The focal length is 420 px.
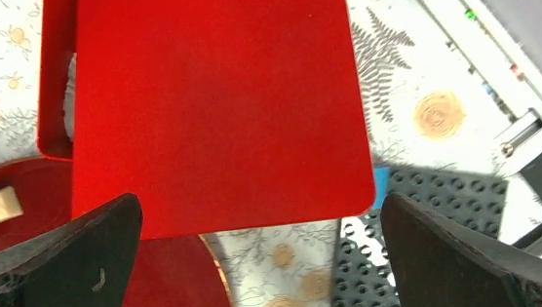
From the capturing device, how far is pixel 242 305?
0.374m

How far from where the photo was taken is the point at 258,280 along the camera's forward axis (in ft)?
1.218

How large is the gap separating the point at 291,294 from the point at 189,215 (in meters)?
0.156

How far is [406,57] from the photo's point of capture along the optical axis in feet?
1.128

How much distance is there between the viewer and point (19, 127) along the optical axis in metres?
0.370

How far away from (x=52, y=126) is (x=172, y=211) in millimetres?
128

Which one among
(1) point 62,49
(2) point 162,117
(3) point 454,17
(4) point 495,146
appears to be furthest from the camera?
(3) point 454,17

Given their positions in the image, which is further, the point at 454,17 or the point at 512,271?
the point at 454,17

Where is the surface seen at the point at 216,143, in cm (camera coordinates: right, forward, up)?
(-3.4, 26.2, 0.6)

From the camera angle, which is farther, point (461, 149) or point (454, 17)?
point (454, 17)

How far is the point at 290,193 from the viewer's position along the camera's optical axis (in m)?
0.245

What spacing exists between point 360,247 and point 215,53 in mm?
197

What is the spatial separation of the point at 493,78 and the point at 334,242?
0.195m

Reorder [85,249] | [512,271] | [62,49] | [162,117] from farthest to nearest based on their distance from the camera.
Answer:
[62,49] > [162,117] > [85,249] > [512,271]

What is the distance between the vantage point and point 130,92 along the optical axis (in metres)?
0.287

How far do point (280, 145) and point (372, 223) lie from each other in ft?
0.460

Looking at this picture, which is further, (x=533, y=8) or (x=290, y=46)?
(x=533, y=8)

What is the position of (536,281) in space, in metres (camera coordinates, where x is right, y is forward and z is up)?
(0.045, 0.072, -0.022)

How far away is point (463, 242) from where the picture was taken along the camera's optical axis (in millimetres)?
98

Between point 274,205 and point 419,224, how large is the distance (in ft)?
0.451

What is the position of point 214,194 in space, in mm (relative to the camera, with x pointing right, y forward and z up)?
(-34, 257, -25)

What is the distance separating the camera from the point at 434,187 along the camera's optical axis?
0.342 meters

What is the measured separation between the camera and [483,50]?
366 millimetres
